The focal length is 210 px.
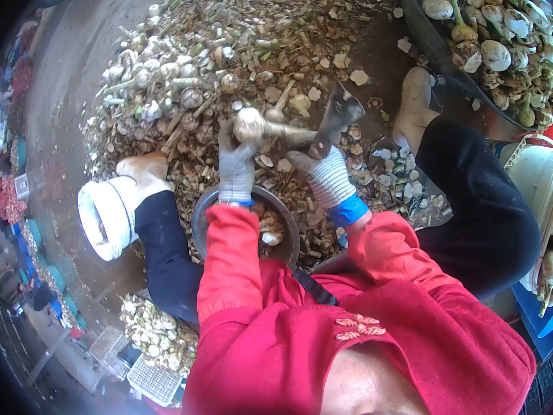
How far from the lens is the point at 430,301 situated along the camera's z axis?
0.152 metres

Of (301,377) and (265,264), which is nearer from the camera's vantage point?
(301,377)

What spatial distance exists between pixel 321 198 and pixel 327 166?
5.1 cm

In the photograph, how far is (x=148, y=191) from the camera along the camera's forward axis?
585 mm

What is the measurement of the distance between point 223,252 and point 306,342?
19.9 cm

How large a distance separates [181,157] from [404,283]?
27.37 inches

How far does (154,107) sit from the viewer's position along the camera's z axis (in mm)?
429

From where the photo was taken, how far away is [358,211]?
0.999 feet

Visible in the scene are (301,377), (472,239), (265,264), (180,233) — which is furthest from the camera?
(180,233)

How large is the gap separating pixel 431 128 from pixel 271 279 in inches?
17.82

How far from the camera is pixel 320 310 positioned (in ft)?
0.808

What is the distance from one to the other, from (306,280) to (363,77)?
50.8cm

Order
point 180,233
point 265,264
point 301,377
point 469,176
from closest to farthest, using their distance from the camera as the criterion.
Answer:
point 301,377
point 469,176
point 265,264
point 180,233

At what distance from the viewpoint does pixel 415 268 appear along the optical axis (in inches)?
9.93

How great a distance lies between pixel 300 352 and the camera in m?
0.182

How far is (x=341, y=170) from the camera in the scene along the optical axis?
11.93 inches

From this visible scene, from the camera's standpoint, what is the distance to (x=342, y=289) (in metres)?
0.320

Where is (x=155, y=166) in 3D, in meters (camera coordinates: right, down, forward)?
(-0.395, -0.131, 0.605)

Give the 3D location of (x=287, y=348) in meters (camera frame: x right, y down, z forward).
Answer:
(0.009, 0.149, 0.189)

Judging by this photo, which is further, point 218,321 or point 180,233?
point 180,233

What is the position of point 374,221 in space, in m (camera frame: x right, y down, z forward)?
(0.140, 0.021, 0.281)

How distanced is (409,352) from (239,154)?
35.3 cm
